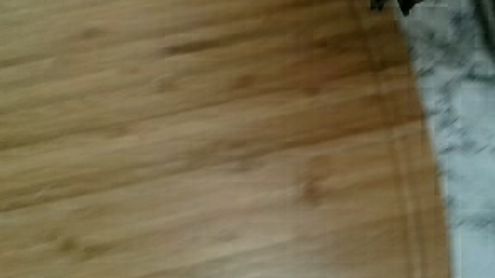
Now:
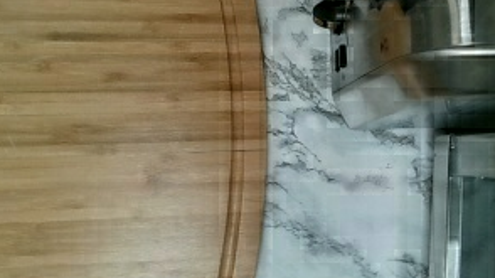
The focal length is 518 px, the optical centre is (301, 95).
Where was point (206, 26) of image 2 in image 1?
[328, 7]
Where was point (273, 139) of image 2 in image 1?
[429, 121]
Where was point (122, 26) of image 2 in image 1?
[238, 26]
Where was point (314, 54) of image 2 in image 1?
[450, 17]
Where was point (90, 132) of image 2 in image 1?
[228, 148]
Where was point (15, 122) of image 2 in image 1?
[146, 152]
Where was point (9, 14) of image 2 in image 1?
[117, 37]
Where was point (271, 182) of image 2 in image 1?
[440, 173]
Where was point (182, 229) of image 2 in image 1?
[356, 243]
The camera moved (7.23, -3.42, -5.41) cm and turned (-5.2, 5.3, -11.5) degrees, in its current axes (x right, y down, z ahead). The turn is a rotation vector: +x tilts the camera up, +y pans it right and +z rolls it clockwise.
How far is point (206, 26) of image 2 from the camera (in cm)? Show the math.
In image 1: (328, 7)
Lens distortion: small
With the camera's turn undone = (328, 7) rotated by (5.2, -5.3, 11.5) degrees = (302, -39)
Parallax in x = 302 - 206 = 96 px
Pixels from centre = 302 - 301 = 1 px
Depth = (focal length · move right - pixels from centre · move ahead) / parallax = (518 · 7.23 - 1 · (-5.41)) / 96 = (3745.14 - (-5.41)) / 96 = 3750.55 / 96 = 39.1 cm
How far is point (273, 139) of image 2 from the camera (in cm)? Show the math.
In image 1: (429, 121)
Lens distortion: small
With the camera's turn undone = (429, 121) rotated by (5.2, -5.3, 11.5) degrees = (376, 94)
Parallax in x = 376 - 273 = 103 px
Pixels from centre = 376 - 301 = 75 px
Depth = (focal length · move right - pixels from centre · move ahead) / parallax = (518 · 7.23 - 75 · (-5.41)) / 103 = (3745.14 - (-405.75)) / 103 = 4150.89 / 103 = 40.3 cm
